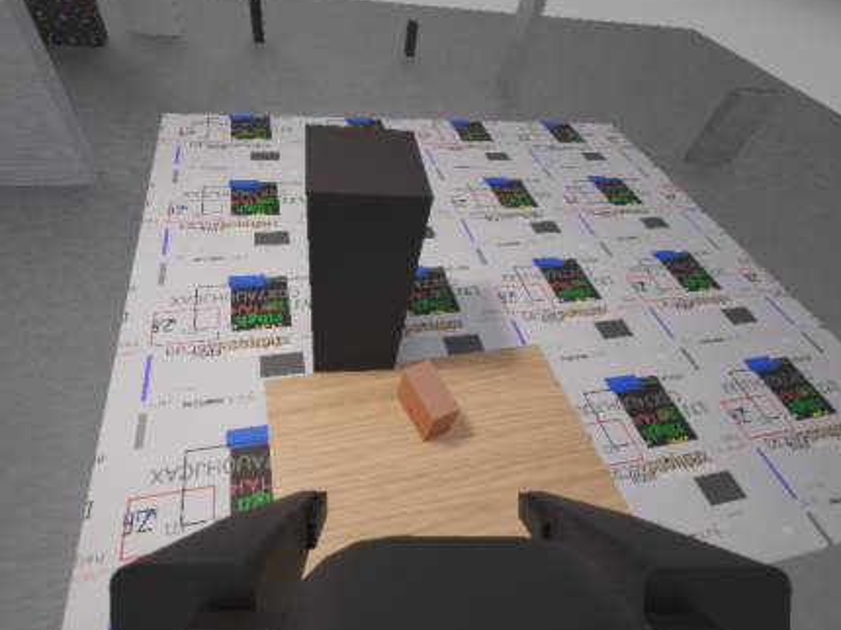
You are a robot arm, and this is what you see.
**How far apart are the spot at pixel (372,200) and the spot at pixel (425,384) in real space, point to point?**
about 202 millimeters

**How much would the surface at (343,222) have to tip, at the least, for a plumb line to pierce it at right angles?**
about 90°

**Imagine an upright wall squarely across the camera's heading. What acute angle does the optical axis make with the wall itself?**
about 43°

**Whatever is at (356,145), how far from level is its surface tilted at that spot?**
about 0°

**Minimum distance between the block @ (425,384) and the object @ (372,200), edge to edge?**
about 32 millimeters

